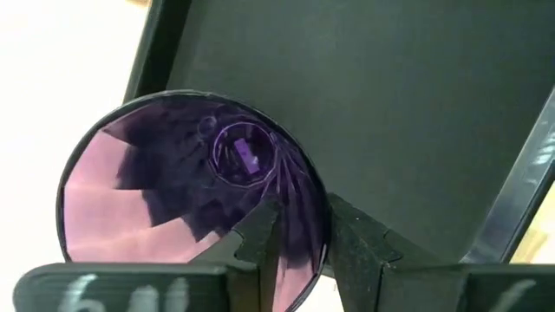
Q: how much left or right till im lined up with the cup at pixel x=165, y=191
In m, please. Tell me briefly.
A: About 0.06 m to the left.
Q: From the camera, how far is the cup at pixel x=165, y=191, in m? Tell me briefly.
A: Estimated at 0.12 m.
